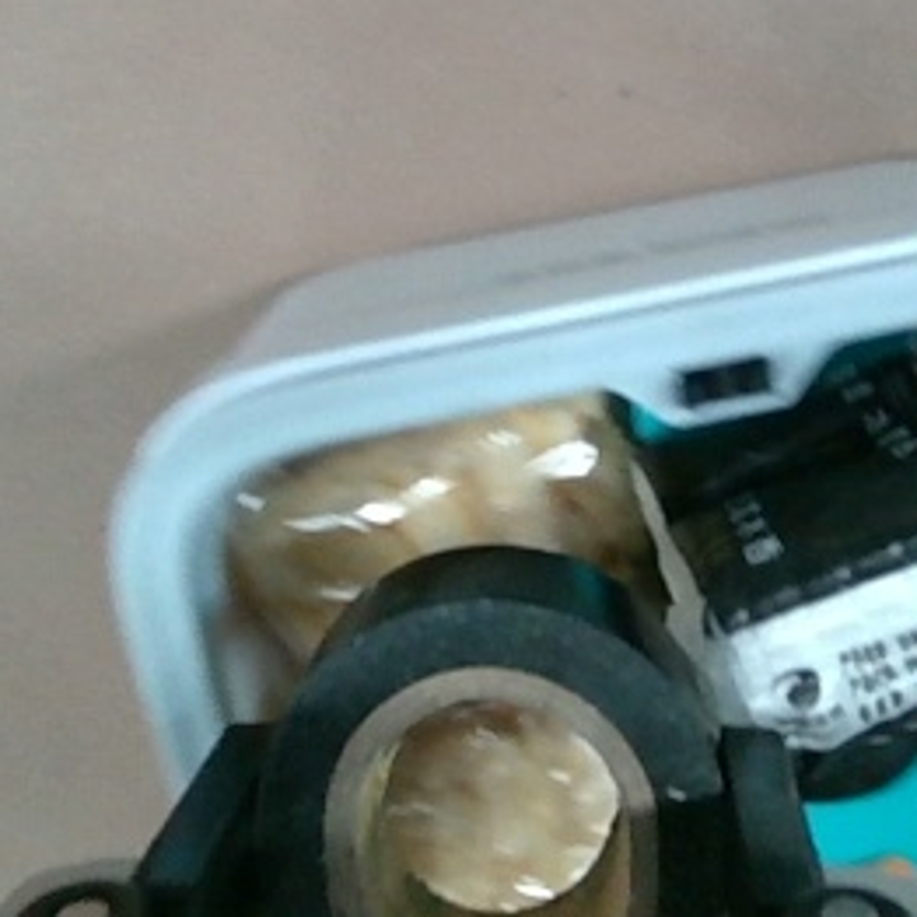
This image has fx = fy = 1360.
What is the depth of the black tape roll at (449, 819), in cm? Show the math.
True size ≈ 4.9 cm
Opposite edges: (260, 819), (726, 819)
Apparent size = 726 - 260 = 466 px
Distance from the camera = focal length × true size / apparent size = 1360 × 4.9 / 466 = 14.3 cm
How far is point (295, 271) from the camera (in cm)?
27.1
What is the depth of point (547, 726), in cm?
16.3
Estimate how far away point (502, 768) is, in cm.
16.3
